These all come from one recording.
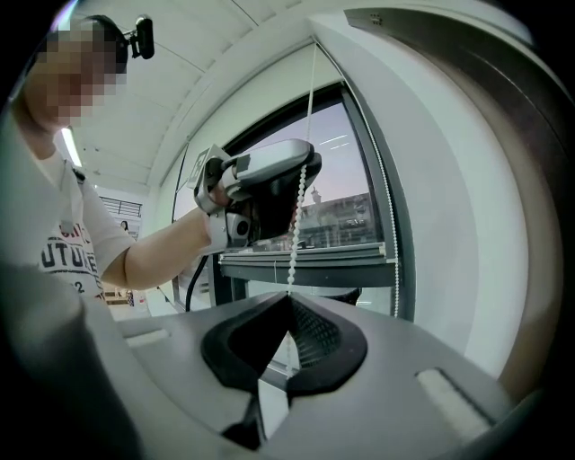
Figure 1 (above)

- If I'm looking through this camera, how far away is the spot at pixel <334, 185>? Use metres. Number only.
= 0.463
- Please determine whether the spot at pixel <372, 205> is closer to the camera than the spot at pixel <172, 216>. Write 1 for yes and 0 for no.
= 1
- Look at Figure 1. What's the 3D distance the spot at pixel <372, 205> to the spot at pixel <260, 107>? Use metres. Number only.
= 0.801
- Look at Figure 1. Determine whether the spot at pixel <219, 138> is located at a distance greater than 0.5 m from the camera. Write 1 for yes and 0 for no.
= 1
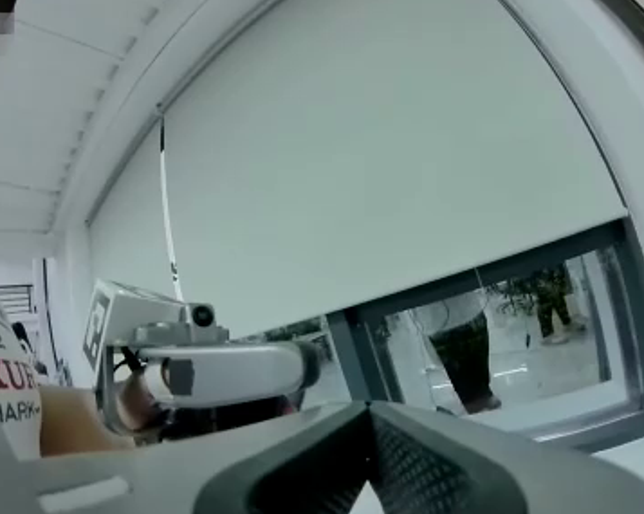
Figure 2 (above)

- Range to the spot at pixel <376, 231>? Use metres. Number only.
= 0.793
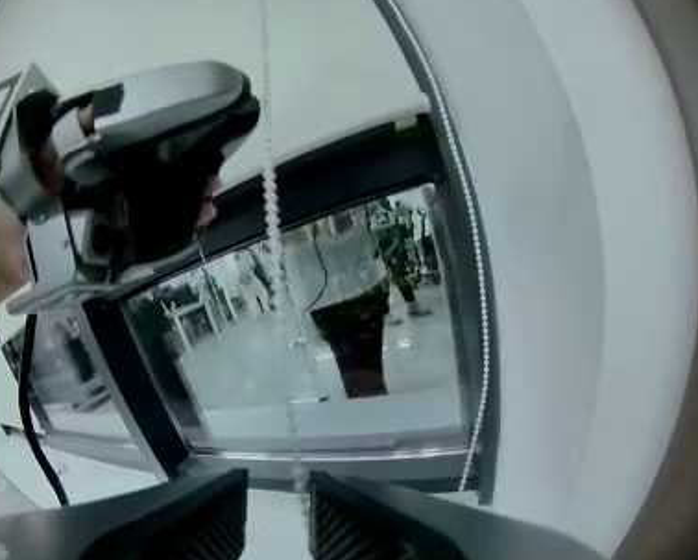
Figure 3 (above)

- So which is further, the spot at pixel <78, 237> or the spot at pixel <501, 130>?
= spot at pixel <501, 130>
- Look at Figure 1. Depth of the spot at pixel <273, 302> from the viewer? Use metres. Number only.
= 0.088
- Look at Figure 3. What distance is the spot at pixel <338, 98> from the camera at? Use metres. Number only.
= 0.378
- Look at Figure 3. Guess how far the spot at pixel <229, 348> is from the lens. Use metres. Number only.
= 0.658
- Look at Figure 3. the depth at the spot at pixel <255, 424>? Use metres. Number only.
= 0.707
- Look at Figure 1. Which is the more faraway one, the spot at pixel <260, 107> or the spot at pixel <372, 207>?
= spot at pixel <260, 107>
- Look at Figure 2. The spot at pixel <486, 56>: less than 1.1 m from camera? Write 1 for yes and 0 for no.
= 1
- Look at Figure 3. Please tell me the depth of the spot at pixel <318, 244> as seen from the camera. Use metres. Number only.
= 0.571
